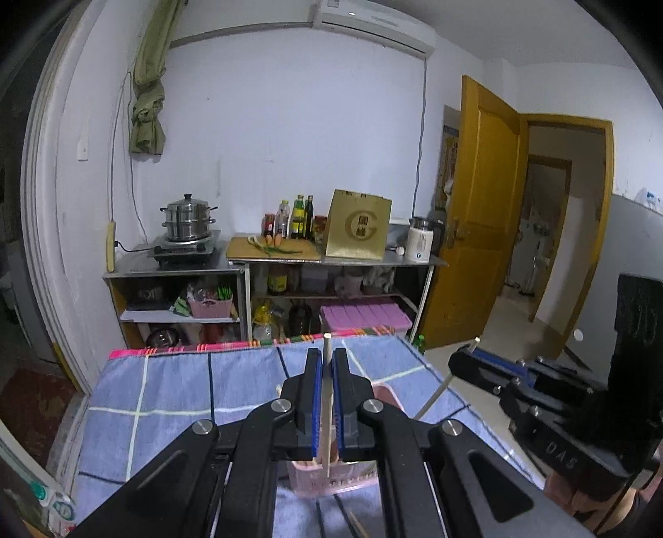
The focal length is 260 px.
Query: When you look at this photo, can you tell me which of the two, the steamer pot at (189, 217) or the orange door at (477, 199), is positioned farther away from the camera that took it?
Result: the orange door
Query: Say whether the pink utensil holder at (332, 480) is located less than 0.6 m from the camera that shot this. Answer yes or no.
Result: yes
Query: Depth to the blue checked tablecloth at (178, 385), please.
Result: 0.43 m
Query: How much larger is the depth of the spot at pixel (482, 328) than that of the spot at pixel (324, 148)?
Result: 0.59 m
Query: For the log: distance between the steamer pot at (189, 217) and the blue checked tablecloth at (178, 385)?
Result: 0.91 m
